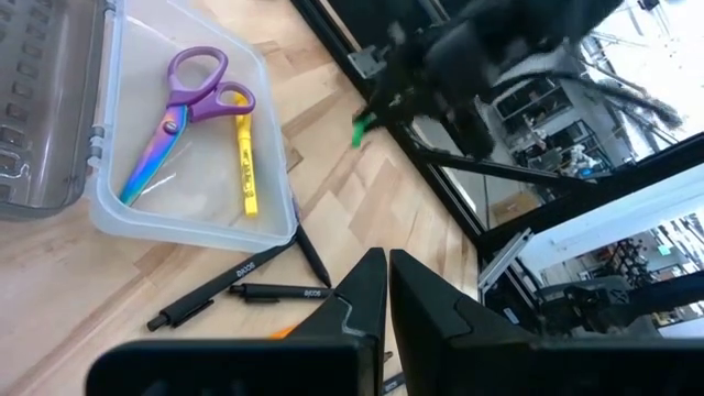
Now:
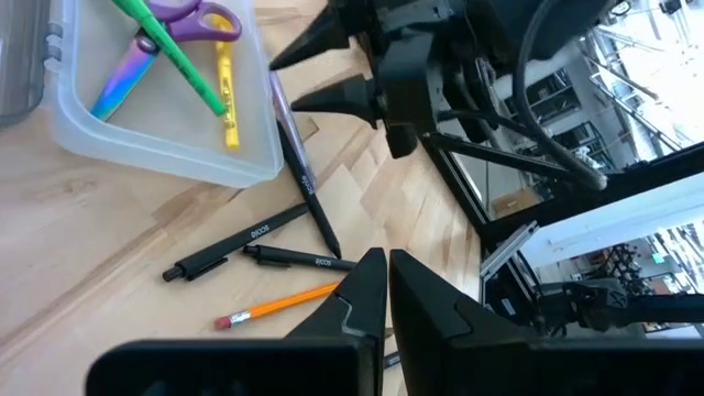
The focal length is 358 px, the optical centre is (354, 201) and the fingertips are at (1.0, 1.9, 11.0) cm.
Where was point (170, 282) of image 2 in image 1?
[155, 331]
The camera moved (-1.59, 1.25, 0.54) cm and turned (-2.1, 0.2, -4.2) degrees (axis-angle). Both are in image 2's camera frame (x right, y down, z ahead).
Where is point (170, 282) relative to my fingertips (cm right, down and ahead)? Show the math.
Same point in image 1: (155, 331)
Lens distortion: small
Corrected for the turn = (155, 331) rotated by (2.1, -0.2, 4.2) degrees = (147, 302)
Shift in x = 147 − 170 = -23 px
Pixels from centre = 147 − 354 = -207 px
Depth = (focal length × move right − pixels from centre × move ahead) / shift = (358 × (-1.59) − (-207) × 0.54) / (-23) = (-569.22 − (-111.78)) / (-23) = -457.44 / (-23) = 19.9 cm
Right of the camera ≈ -10.4 cm
Down from the camera ≈ 4.5 cm
Offset = (right, down, depth) − fingertips = (-10.4, 4.5, 19.9) − (1.0, 1.9, 11.0) = (-11.4, 2.6, 8.9) cm
Between the fingers? no
